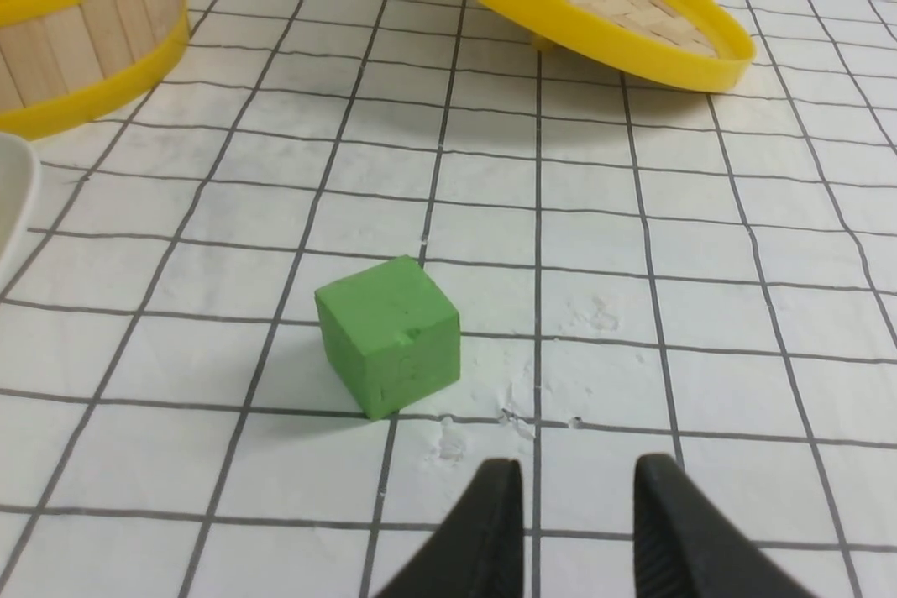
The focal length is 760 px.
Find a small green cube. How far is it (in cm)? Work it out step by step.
Pixel: (385, 312)
Edges: (361, 272), (423, 397)
Size in the image = √((423 − 361)² + (397 − 272)²) = 140 px
True size ≈ 4.6 cm
Depth = focal length × true size / size in the image = 760 × 4.6 / 140 = 25.0 cm
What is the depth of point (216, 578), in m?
0.210
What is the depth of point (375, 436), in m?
0.248
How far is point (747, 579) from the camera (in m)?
0.080
